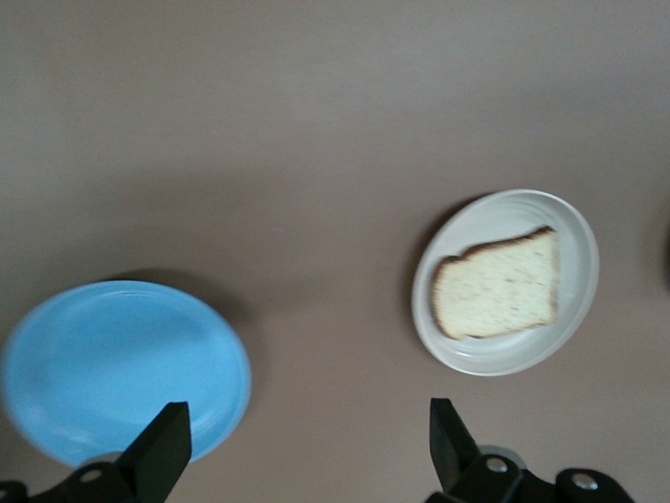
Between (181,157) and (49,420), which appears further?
(49,420)

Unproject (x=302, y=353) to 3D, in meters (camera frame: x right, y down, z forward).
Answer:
(-0.037, 0.099, 0.411)

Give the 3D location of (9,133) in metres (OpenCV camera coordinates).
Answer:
(-0.253, -0.094, 0.310)

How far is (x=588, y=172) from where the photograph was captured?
408 millimetres

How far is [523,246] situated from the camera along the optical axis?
0.409 m

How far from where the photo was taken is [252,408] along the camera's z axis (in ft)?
1.374

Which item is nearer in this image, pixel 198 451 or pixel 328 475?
pixel 198 451

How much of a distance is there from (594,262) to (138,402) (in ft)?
1.545

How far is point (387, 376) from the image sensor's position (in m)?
0.438

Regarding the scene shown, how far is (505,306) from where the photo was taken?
0.417 metres

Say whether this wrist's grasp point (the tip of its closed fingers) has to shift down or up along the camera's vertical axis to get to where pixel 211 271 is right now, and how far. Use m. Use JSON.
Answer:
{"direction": "up", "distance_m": 0.048}

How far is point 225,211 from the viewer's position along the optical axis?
0.356 m

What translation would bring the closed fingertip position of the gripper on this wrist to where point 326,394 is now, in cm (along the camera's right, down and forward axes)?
(-0.3, 8.5, 26.6)

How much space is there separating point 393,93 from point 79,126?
25.8cm

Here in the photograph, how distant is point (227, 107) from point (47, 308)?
0.223 meters

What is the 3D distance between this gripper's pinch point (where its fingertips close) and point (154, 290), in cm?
23.7

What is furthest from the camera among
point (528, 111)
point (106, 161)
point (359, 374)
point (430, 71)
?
point (359, 374)

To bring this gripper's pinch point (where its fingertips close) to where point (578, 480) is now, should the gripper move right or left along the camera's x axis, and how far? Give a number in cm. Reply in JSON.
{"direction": "right", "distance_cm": 6.7}

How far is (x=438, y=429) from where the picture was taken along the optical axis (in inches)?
5.31

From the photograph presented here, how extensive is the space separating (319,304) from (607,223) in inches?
12.54

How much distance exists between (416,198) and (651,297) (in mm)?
322

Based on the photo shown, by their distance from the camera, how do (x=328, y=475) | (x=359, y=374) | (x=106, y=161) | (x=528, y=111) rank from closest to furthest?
1. (x=106, y=161)
2. (x=528, y=111)
3. (x=359, y=374)
4. (x=328, y=475)

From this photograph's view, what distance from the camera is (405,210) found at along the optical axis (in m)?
0.387

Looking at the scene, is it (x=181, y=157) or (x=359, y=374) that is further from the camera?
(x=359, y=374)

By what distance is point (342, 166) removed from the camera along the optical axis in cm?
36.4

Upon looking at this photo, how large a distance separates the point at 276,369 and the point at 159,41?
30.7 cm

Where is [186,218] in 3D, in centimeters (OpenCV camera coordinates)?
(-13.2, -3.3, 35.2)
